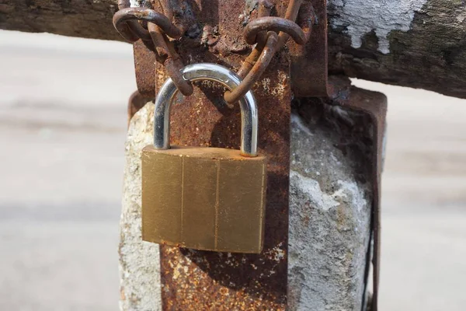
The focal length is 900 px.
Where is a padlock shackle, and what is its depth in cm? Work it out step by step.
Location: (210, 76)
Edges: (155, 99), (256, 111)
Size in the image = sqrt((256 - 155)^2 + (111 - 99)^2) = 102 px
Real size ≈ 4.4 cm
Distance = focal length * real size / size in the image = 900 * 4.4 / 102 = 38.8 cm
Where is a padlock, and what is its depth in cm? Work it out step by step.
Location: (205, 180)
Edges: (197, 64), (208, 249)
Size in the image = sqrt((208 - 197)^2 + (249 - 64)^2) = 185 px
Real size ≈ 8.0 cm
Distance = focal length * real size / size in the image = 900 * 8.0 / 185 = 38.9 cm
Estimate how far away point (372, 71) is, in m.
0.42
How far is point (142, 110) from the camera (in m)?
0.45
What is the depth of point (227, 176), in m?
0.39
